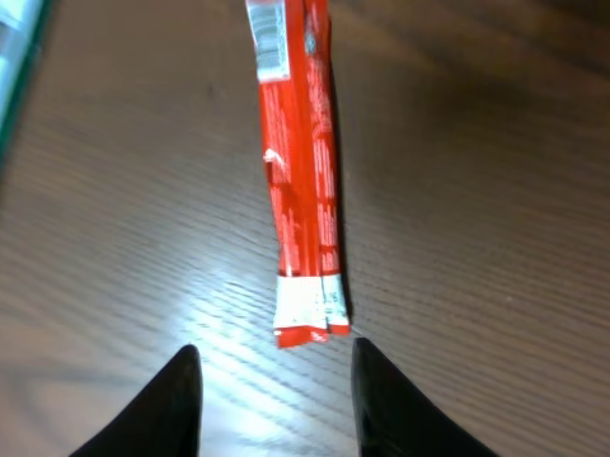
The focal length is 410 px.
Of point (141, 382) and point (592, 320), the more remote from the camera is point (141, 382).
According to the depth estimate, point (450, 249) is 18 centimeters from the camera.
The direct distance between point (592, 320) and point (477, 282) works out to 5 centimeters.
